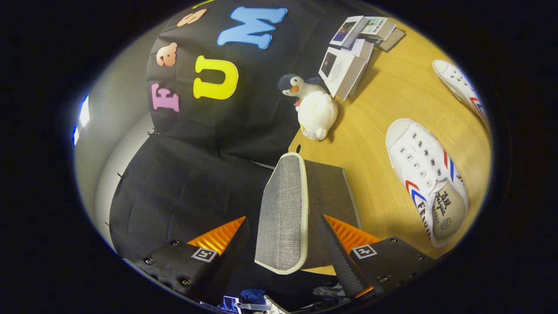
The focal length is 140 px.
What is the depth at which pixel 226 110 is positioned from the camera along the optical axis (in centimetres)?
80.9

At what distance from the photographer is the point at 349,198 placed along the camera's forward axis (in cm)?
28.5

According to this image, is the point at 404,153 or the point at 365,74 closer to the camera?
the point at 404,153

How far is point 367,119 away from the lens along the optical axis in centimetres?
30.3

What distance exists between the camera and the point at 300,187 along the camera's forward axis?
0.673 feet

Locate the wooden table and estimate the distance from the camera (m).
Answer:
(383,100), 0.244 m

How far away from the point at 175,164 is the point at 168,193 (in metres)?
0.271

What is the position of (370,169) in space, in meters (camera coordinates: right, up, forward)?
(0.190, -0.018, 0.272)

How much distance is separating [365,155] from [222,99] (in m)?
0.834

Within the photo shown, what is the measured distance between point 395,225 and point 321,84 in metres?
0.565

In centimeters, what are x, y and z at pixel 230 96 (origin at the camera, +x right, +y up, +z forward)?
(-31.0, 45.0, 72.1)

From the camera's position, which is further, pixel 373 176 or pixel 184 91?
pixel 184 91

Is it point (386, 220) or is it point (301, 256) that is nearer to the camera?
point (301, 256)

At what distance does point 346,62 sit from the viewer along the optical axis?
0.261 meters

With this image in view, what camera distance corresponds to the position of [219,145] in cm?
109.2

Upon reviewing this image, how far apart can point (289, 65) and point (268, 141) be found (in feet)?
2.038

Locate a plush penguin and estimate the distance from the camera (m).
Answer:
[314, 108], 0.414 m

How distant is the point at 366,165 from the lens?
286 millimetres

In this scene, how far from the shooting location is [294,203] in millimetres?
190
